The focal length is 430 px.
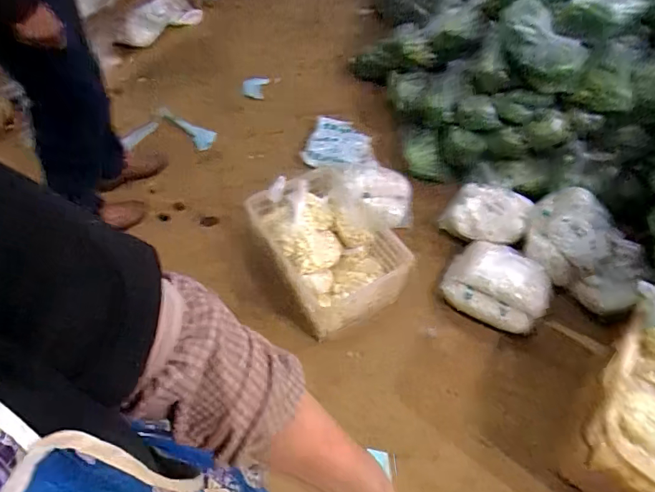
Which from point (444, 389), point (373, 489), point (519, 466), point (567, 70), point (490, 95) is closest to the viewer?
point (373, 489)

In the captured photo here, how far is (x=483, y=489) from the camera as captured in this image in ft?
3.53

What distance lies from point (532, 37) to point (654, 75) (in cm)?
38.1

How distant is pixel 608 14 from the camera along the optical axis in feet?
4.46

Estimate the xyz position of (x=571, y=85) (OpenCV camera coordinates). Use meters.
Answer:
(0.794, -0.522, 1.396)

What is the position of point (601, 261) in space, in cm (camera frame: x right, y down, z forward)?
(81.8, 4.8, 128.1)

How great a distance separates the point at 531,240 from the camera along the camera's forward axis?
53.12 inches

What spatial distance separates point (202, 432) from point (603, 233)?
133.8 centimetres

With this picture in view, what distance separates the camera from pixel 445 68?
5.828 feet

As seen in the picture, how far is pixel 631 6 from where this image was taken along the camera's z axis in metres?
1.34

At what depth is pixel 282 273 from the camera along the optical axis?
1300mm

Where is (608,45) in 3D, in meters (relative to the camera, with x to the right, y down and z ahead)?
(0.882, -0.627, 1.344)

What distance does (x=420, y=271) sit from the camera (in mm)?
1424

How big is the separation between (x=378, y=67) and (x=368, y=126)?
0.26m

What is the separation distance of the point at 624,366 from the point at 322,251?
80.4 cm

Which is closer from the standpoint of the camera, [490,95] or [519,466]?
[519,466]

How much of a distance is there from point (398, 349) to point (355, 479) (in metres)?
0.99

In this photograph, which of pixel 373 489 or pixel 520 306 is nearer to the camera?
pixel 373 489

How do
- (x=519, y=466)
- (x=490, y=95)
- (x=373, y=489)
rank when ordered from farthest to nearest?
(x=490, y=95) > (x=519, y=466) > (x=373, y=489)

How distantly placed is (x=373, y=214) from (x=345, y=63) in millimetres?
888

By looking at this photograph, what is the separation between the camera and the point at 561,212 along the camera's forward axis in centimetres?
131.8

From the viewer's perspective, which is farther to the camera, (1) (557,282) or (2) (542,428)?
(1) (557,282)

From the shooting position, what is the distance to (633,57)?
4.319 feet
